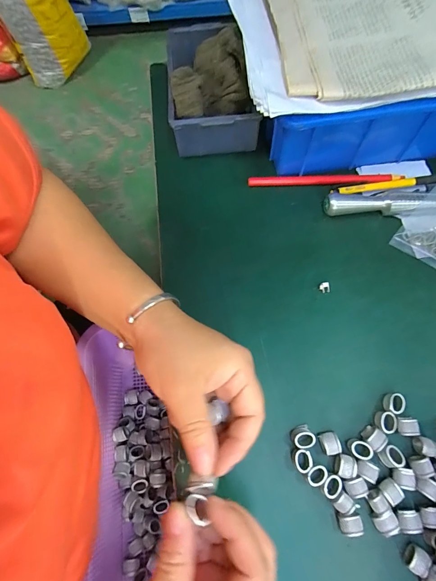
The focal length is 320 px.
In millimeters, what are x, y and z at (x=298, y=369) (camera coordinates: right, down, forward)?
(72, 70, 283)

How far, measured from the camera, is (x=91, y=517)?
0.26 metres

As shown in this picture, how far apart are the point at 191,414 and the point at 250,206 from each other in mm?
228

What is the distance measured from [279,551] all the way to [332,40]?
0.43 metres

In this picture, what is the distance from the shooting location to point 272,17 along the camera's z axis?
29.2cm

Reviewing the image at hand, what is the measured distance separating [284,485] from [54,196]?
0.30m

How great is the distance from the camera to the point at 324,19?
0.29 meters

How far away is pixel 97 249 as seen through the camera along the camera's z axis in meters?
0.26

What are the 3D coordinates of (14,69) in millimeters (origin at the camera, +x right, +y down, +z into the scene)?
(-1051, -1142, 1642)

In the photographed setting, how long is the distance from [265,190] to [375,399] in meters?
0.23

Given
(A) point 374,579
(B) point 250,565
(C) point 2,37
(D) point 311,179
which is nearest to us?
(B) point 250,565

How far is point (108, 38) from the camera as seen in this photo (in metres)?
1.65

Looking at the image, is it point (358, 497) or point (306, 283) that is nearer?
point (358, 497)

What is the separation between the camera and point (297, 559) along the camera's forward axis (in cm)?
24.3

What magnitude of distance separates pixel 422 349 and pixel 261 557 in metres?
0.21

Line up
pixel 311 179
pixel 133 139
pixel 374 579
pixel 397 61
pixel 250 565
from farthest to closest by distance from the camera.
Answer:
pixel 133 139, pixel 311 179, pixel 397 61, pixel 374 579, pixel 250 565

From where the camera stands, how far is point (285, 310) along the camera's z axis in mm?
302

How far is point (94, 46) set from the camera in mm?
1726

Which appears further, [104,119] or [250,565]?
[104,119]

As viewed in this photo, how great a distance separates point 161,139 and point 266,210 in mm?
150

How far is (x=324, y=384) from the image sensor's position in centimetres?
27.8

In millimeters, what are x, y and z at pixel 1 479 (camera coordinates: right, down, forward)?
(-107, 93, 157)

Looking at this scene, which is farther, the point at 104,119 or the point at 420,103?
the point at 104,119
